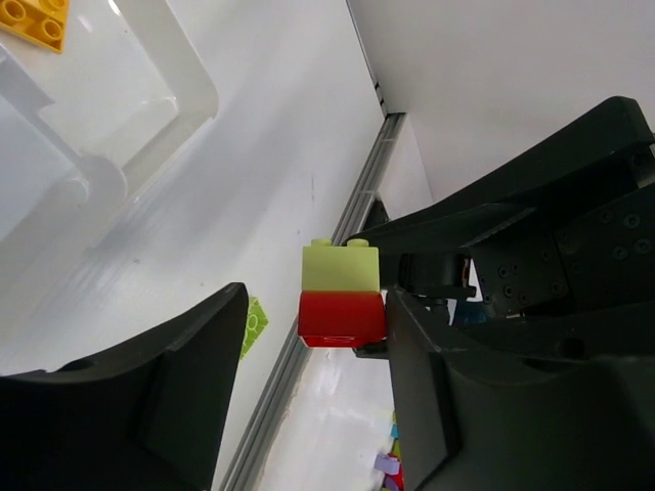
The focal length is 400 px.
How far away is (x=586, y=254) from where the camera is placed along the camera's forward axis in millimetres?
161

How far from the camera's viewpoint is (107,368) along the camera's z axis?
0.071 m

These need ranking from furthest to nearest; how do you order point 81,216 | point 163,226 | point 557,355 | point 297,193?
point 297,193 → point 163,226 → point 81,216 → point 557,355

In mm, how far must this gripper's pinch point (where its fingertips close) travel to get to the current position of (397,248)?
64

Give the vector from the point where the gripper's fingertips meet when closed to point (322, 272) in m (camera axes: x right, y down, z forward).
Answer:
(0.004, -0.007, 0.015)

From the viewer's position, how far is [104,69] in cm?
24.5

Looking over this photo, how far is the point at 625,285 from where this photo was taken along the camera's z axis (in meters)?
0.150

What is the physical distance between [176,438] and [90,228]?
0.557 feet

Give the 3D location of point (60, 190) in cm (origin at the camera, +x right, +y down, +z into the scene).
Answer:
(-15.1, -3.3, 22.5)

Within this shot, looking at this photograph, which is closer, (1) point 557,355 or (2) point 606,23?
(1) point 557,355

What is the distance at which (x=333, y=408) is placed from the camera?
0.521m

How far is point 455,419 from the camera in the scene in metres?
0.064

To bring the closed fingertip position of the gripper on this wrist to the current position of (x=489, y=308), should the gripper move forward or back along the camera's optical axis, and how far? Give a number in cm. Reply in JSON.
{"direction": "forward", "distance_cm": 5.6}

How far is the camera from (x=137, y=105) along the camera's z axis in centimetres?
26.5

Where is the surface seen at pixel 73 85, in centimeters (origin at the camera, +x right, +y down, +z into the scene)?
(-14.7, -9.5, 22.9)

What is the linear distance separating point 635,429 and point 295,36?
45.2 centimetres

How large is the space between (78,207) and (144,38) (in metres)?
0.119

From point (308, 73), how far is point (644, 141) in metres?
0.364

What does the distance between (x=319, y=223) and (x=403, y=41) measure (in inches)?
12.46

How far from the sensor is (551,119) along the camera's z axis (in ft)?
1.973

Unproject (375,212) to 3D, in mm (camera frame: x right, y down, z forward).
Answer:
(70, -55, 595)

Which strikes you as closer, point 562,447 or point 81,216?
point 562,447

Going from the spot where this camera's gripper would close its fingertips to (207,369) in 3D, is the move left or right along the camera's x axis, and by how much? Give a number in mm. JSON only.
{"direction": "left", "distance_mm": 25}

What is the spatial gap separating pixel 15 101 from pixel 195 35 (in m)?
0.147

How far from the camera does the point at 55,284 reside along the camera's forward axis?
9.00 inches

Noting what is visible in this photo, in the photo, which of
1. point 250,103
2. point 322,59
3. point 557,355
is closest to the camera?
point 557,355

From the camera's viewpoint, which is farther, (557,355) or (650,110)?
(650,110)
